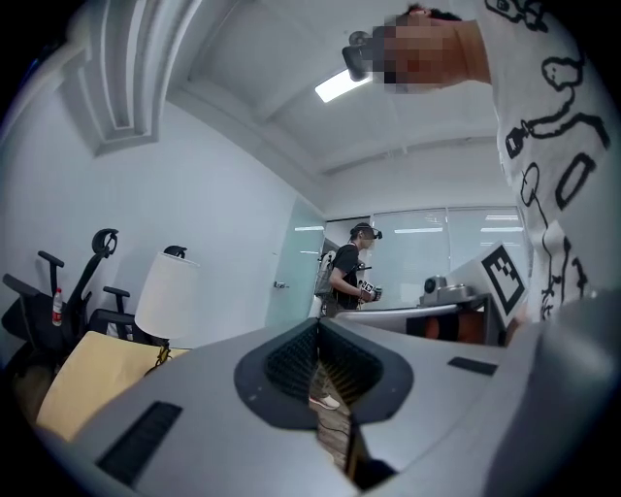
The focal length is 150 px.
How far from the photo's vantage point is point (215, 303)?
1.328 meters

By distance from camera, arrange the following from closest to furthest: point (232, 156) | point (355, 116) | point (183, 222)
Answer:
point (183, 222) < point (232, 156) < point (355, 116)

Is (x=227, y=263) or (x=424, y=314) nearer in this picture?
(x=424, y=314)

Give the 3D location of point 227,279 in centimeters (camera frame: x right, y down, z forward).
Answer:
(-92.1, 34.9, 144.1)

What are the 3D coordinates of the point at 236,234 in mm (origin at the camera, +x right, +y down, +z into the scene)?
(-851, -140, 1526)

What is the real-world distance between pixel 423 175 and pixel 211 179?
2.848 m

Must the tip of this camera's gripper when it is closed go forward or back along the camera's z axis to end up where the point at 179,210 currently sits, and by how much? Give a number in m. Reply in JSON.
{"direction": "forward", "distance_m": 0.969}

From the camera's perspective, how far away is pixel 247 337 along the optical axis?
7.4 cm

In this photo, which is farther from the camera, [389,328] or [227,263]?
[227,263]

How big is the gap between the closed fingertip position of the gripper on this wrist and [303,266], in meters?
2.181

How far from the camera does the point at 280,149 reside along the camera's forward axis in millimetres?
2090

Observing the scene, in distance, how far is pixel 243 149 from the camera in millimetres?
1601

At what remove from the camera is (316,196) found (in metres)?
2.766

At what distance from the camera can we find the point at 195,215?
1.196 metres

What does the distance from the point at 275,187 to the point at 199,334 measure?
2.001 meters

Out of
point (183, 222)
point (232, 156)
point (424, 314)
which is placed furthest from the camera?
point (232, 156)

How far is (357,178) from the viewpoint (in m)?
2.546

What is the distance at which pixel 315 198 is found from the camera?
8.965ft

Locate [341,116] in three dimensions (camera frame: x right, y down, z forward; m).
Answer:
(0.427, -1.951, 1.750)

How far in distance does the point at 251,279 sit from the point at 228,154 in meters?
1.504

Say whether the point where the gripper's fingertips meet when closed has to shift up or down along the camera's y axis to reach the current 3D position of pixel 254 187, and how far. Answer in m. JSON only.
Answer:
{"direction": "up", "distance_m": 0.794}

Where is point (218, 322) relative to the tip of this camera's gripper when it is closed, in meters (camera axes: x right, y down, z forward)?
(-1.026, 0.772, 1.222)

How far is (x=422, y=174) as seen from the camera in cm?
181.8

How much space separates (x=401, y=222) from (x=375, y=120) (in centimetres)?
157.2

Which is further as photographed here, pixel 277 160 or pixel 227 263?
pixel 277 160

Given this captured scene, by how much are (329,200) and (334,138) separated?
114.4 centimetres

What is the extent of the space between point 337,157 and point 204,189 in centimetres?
223.0
